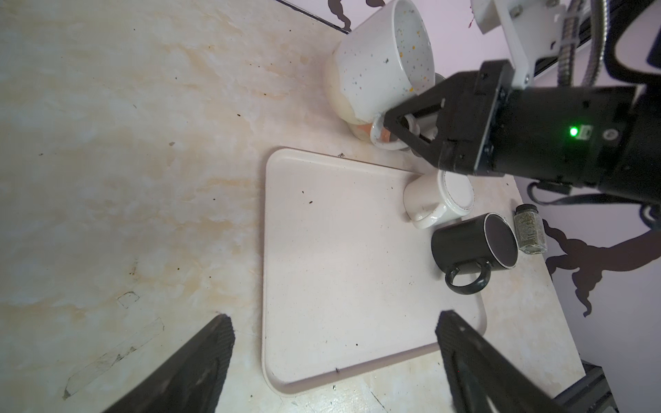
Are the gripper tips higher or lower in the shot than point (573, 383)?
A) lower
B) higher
B)
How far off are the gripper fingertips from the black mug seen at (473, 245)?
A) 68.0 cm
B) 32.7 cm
B)
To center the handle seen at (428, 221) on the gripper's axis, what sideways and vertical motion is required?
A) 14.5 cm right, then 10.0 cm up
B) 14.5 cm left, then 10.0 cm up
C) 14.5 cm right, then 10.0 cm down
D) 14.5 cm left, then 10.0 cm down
C)
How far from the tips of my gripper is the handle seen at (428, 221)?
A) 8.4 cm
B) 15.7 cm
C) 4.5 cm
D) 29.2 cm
D)
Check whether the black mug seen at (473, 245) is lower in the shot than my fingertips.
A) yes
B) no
B)
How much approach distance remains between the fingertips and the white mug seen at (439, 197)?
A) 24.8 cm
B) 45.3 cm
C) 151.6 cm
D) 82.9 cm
A)
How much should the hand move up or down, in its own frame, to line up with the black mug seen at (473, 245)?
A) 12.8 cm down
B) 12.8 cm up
A)
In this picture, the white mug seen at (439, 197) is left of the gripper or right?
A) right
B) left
A)
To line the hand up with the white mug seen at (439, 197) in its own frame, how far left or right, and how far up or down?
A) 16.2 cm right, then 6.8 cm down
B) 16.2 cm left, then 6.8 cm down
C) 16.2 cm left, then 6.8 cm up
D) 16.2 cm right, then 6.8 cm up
A)
